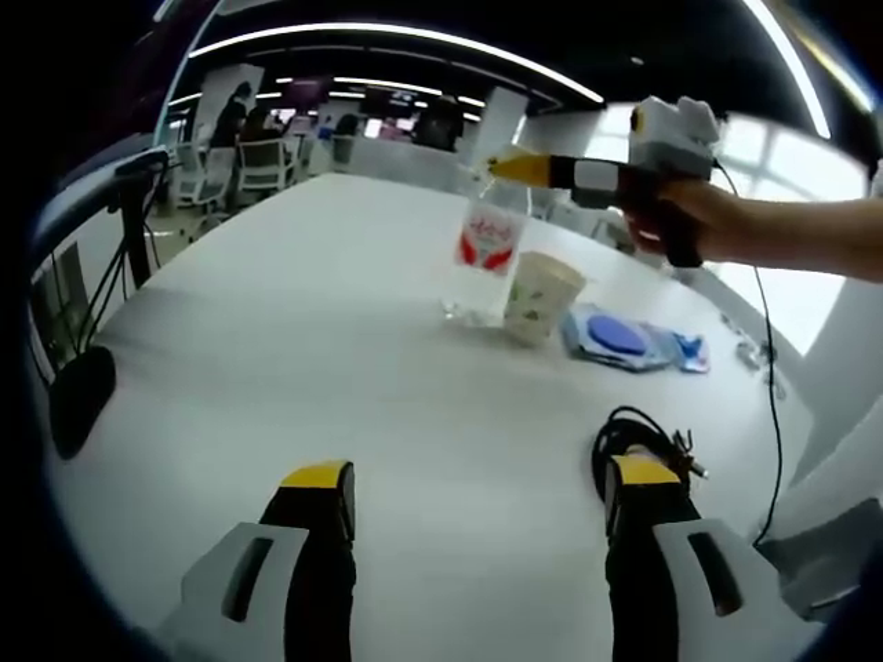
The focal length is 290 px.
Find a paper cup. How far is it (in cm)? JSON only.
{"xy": [547, 286], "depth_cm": 25.0}
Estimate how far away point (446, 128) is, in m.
2.117
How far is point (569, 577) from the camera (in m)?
0.118
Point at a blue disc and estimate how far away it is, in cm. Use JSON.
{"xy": [609, 331], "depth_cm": 36.6}
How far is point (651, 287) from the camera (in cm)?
82.8
